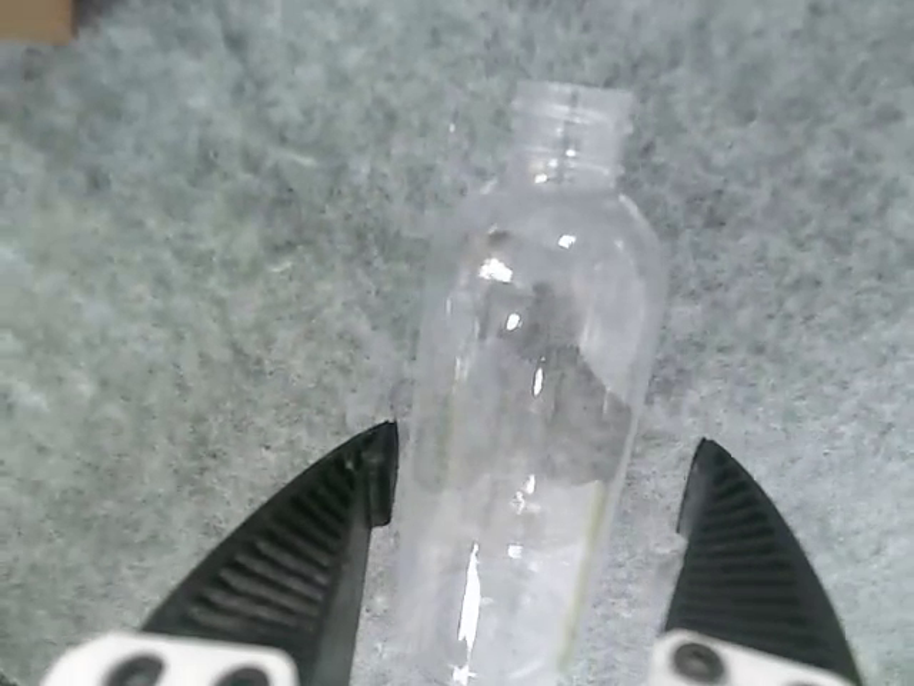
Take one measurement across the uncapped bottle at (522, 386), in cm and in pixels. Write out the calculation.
Physical size ≈ 5.3 cm
Opposite edges: (415, 372), (643, 402)
Apparent size = √((643 − 415)² + (402 − 372)²) = 230 px
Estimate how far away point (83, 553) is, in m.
0.158
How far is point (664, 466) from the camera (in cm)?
15.7
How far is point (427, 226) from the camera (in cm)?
13.2
